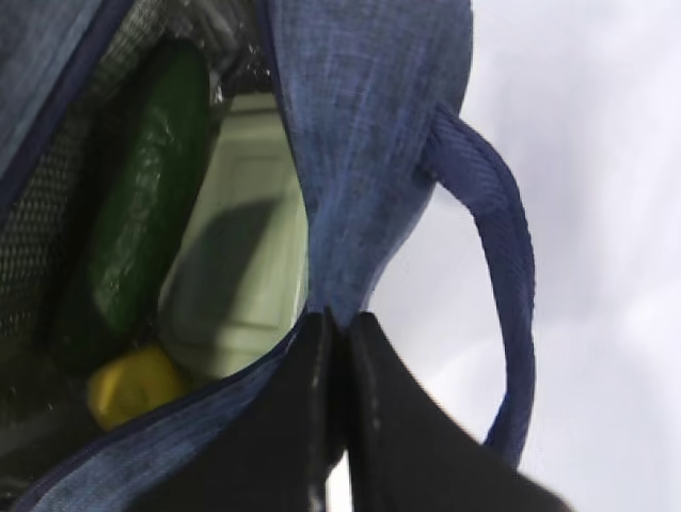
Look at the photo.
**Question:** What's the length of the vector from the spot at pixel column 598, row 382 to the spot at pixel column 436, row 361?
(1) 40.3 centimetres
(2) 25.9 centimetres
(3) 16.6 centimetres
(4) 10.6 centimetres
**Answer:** 4

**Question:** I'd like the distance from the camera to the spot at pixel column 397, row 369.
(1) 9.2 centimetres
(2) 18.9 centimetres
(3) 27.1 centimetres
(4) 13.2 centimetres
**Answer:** 1

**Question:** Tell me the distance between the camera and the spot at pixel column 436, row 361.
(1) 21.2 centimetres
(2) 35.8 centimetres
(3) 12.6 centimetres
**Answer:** 2

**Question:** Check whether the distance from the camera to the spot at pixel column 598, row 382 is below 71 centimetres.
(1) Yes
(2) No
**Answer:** 1

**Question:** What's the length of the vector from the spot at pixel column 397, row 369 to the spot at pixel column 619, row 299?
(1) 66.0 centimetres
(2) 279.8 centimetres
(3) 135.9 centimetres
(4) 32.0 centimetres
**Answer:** 4

